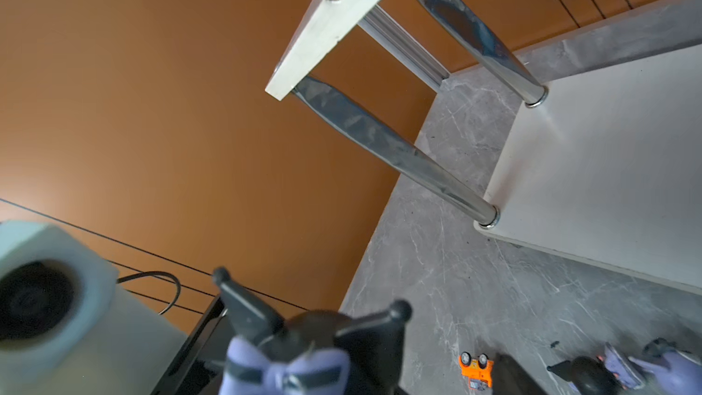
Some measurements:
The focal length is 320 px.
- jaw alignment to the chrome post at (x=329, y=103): 0.033 metres to the left / 0.026 metres up.
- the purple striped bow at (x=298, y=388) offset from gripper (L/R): 0.014 metres to the left.
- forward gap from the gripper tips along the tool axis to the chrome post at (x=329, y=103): 0.223 metres.
